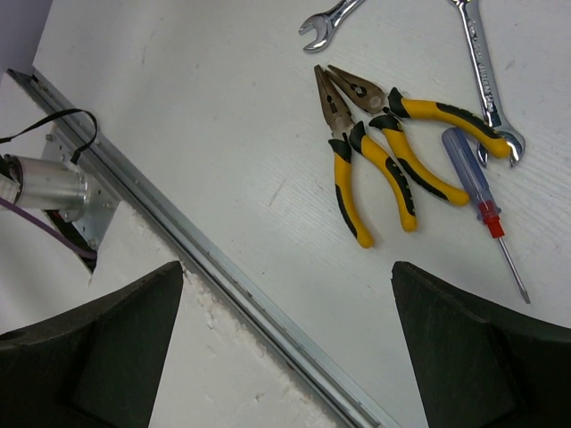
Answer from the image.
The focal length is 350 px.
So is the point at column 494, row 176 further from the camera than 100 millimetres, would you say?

Yes.

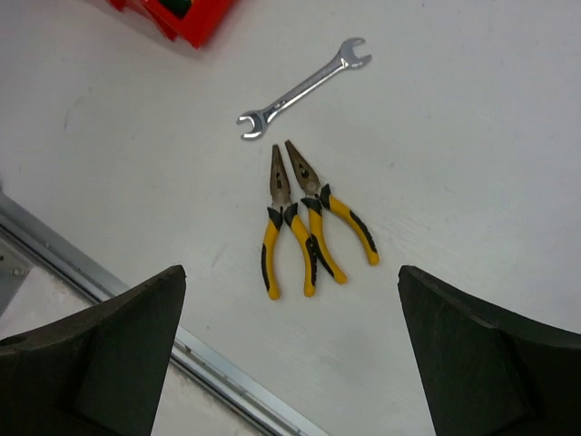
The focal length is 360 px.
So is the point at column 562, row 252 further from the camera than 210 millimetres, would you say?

Yes.

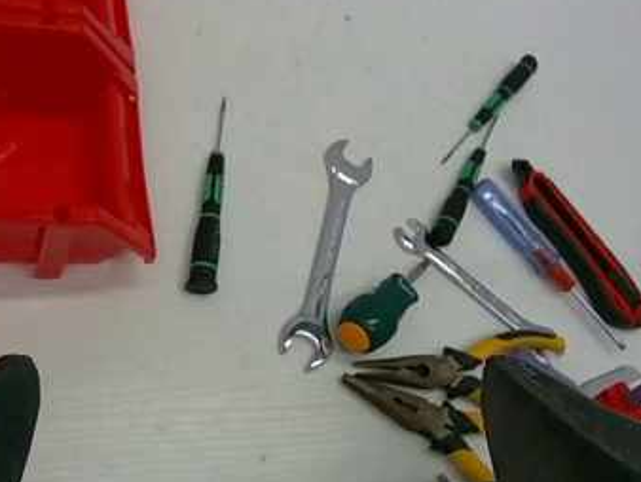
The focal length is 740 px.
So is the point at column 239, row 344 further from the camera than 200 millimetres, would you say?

Yes.

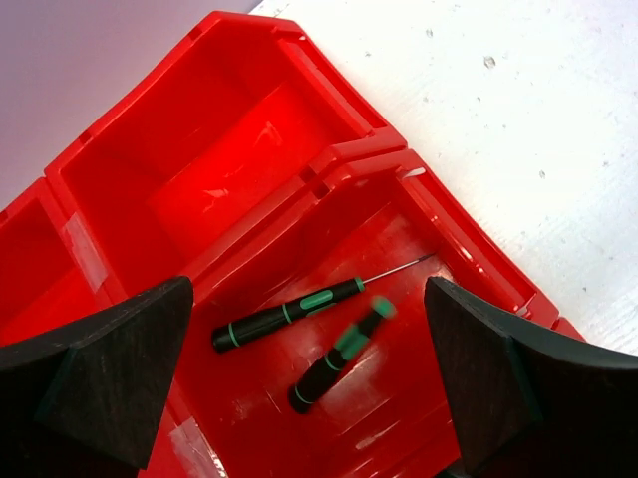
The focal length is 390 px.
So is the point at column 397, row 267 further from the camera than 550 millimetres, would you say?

No.

